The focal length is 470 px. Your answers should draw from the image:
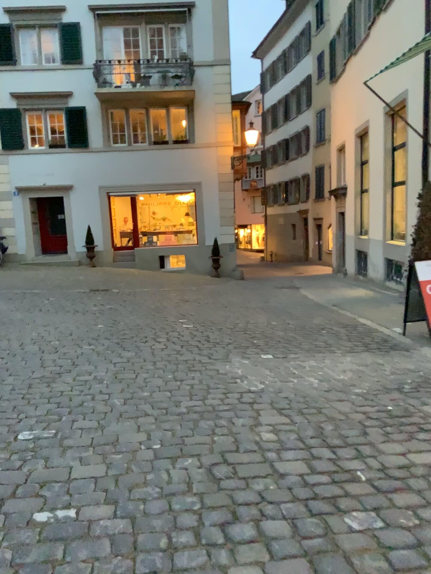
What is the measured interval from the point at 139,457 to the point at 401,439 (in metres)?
1.64

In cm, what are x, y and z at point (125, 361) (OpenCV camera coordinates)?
(-88, 79, 468)

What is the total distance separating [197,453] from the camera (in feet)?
9.02

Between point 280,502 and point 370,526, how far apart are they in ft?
1.34

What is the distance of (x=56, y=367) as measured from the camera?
4402 mm

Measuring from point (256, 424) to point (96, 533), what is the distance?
1415mm

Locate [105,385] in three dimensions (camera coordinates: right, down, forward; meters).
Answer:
(-0.91, 0.87, 3.94)

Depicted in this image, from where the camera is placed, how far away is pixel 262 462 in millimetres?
2646

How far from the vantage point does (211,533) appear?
79.0 inches

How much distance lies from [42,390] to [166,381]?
1004 millimetres

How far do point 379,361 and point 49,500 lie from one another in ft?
11.7

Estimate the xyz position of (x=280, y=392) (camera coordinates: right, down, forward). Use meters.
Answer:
(0.54, 0.91, 3.85)

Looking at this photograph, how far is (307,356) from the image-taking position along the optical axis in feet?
16.3

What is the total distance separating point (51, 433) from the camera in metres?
3.04

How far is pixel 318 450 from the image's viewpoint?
2.81 metres

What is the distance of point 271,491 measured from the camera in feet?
7.70

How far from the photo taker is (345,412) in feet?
11.2
